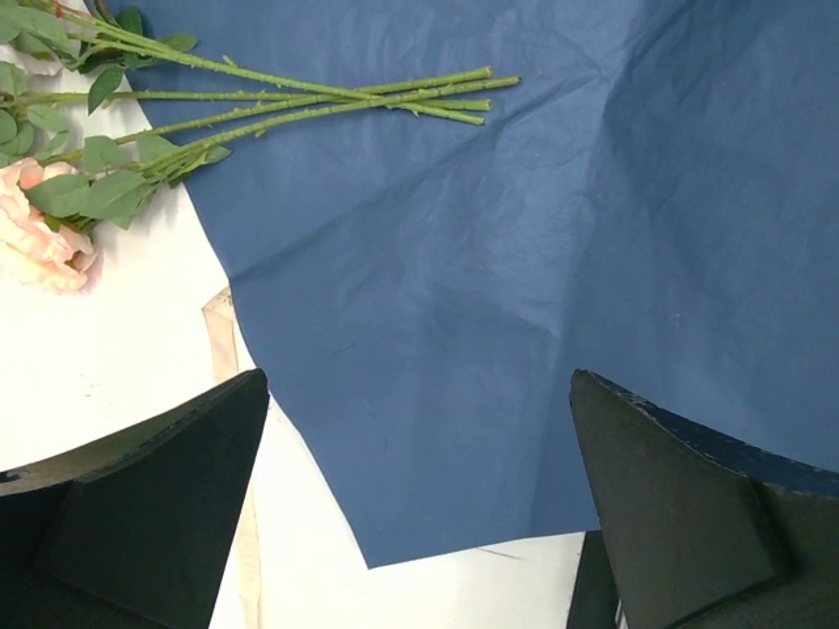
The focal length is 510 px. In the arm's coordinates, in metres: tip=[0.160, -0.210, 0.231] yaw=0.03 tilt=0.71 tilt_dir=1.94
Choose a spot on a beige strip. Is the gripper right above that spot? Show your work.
Beige strip: at (219, 315)
Where the gripper would land: (511, 282)
Error right in the image ≈ -0.242 m
Error up in the image ≈ -0.036 m
Image right, in the arm's axes = (cos(yaw), sin(yaw)) = (cos(0.03), sin(0.03)) = (1.000, 0.030)
Image up, in the arm's axes = (-sin(yaw), cos(yaw)) = (-0.030, 1.000)
Move = error right * image right + error up * image up = -0.242 * (1.000, 0.030) + (-0.036) * (-0.030, 1.000) = (-0.241, -0.043) m
New position = tip + move = (0.160, -0.210) + (-0.241, -0.043) = (-0.081, -0.253) m
Distance to move = sqrt((-0.241)^2 + (-0.043)^2) = 0.245 m
Lined up (within 0.02 m)? 0.245 >= 0.02, so no
